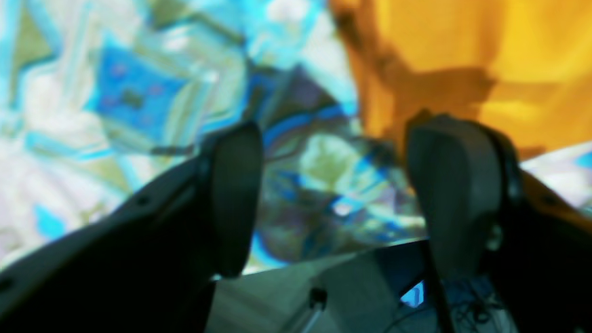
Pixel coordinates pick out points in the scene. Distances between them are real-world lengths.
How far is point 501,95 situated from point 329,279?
1100 mm

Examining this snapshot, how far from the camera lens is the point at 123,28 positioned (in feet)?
0.430

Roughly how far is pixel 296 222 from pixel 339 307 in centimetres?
113.9

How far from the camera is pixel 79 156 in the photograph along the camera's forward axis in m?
0.157

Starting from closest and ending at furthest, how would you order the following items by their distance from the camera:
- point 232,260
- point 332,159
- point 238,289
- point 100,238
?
point 100,238, point 232,260, point 332,159, point 238,289

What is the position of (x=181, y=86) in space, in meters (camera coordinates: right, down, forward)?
(-0.039, -0.028, 0.137)

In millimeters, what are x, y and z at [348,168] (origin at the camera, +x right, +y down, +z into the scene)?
(21, 1, 140)

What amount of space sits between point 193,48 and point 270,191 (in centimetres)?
5.9

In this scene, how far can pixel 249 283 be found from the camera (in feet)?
3.965

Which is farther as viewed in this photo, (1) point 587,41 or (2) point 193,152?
(2) point 193,152

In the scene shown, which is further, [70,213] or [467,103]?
[70,213]

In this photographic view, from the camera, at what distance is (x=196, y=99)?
13.8 centimetres

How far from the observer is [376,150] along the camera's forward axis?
13.5 centimetres

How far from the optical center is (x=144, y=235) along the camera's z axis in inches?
3.00

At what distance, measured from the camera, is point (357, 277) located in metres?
1.128

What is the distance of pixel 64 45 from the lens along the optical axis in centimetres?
13.7

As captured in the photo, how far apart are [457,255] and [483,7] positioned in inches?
3.10

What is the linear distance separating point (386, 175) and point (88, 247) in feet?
0.326

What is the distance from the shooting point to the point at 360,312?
1.189m

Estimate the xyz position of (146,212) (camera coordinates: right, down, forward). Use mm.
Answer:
(-30, 9, 80)

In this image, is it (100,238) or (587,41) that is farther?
(587,41)

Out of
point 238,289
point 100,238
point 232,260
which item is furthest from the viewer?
point 238,289

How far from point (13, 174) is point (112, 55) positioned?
2.80 inches
